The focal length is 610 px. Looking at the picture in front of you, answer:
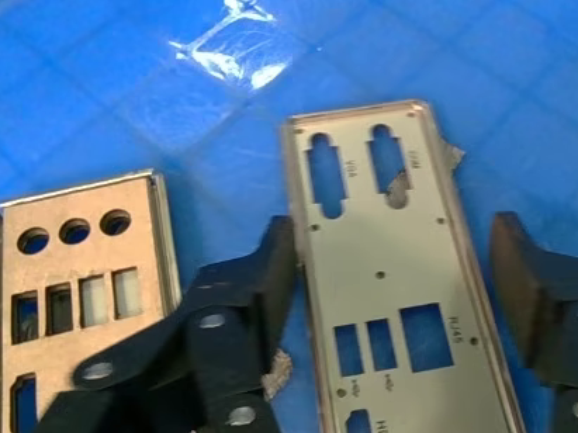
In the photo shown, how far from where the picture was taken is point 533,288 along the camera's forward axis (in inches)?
4.89

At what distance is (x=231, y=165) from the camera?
18.7 centimetres

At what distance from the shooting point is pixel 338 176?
18.0 centimetres

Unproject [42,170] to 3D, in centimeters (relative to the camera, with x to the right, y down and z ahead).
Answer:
(-7.3, -1.4, 19.2)

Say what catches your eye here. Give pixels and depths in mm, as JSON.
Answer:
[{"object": "silver plate", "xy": [407, 325], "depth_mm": 162}, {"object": "tan plate", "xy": [71, 309], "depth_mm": 166}]

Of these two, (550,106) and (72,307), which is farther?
(550,106)

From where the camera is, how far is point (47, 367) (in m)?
0.156

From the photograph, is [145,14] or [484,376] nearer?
[484,376]

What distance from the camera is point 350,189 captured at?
0.177 m

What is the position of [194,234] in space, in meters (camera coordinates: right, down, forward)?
(-0.026, 0.005, 0.177)

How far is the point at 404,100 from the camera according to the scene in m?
0.188

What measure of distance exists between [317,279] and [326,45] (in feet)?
0.279

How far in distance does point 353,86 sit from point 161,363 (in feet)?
0.388

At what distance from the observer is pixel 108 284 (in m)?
0.164

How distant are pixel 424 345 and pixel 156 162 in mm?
96

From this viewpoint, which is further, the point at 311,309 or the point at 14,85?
the point at 14,85

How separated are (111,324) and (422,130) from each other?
0.338 ft

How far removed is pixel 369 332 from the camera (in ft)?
0.530
